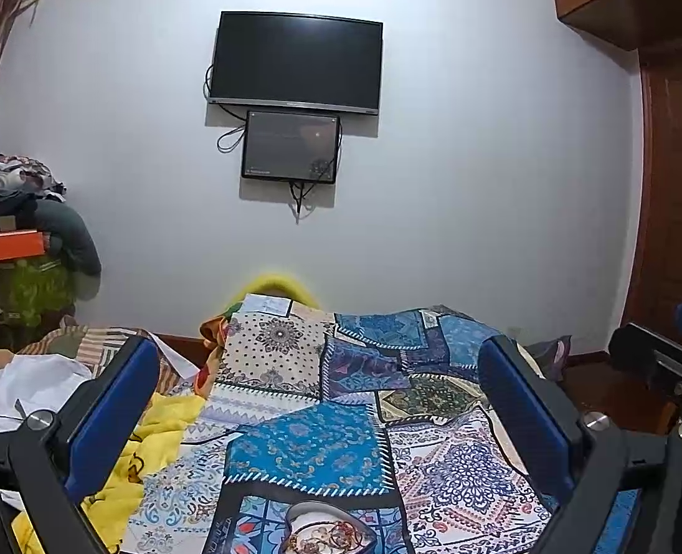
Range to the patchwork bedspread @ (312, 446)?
Somewhere near 516 mm.
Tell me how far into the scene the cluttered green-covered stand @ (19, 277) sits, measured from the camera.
Looks like 1115 mm.
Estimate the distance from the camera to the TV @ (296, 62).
Approximately 1420 mm.
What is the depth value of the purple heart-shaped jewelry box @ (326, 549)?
320 mm, roughly.
